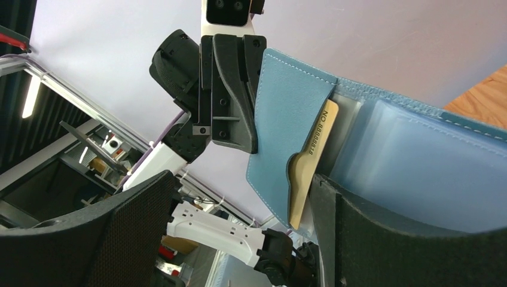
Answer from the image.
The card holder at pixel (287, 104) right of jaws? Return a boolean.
true
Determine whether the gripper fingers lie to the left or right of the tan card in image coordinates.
left
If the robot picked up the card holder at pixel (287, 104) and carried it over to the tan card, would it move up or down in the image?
down
